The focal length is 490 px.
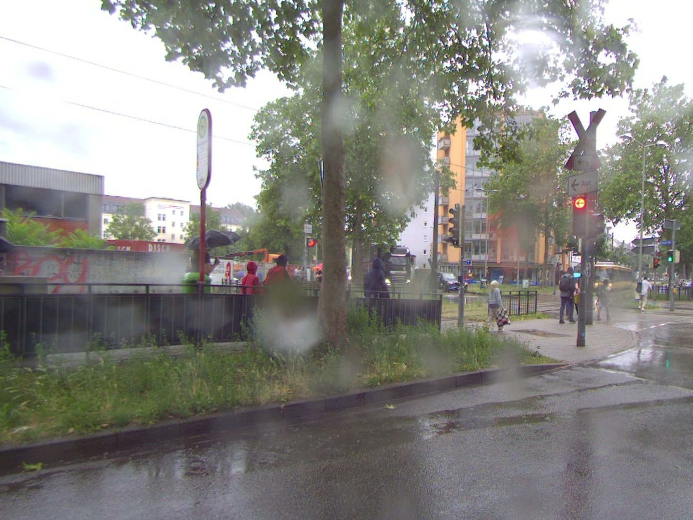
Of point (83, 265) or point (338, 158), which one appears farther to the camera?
point (83, 265)

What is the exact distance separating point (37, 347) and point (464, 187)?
212 feet

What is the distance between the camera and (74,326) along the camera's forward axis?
6.61m

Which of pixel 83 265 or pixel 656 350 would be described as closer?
pixel 83 265

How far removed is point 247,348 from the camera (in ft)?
25.5

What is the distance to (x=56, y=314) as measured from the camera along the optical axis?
6485 millimetres

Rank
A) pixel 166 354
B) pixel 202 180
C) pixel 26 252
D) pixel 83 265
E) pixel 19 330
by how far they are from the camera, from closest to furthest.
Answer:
pixel 19 330, pixel 166 354, pixel 202 180, pixel 26 252, pixel 83 265

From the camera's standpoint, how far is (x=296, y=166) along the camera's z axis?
26941 millimetres

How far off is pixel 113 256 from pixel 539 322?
46.7 ft

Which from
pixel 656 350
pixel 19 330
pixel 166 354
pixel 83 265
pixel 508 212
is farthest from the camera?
pixel 508 212

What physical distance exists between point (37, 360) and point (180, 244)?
2.87m

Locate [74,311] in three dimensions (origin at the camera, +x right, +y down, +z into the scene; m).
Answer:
(-3.46, 0.64, 6.60)

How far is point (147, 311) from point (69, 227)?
1677 cm

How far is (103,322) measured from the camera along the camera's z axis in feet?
22.5

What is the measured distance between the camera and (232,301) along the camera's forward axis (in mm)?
7927

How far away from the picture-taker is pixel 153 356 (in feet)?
21.0

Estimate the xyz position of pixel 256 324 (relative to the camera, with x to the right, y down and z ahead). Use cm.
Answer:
(-116, 82, 652)

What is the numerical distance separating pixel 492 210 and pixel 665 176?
2192 cm

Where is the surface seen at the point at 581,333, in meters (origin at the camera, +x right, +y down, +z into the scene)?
(5.81, 1.76, 11.53)

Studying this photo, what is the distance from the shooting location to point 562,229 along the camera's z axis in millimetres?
10376

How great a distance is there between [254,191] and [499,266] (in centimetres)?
4599

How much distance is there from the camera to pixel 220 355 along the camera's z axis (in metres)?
7.03

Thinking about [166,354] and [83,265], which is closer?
[166,354]
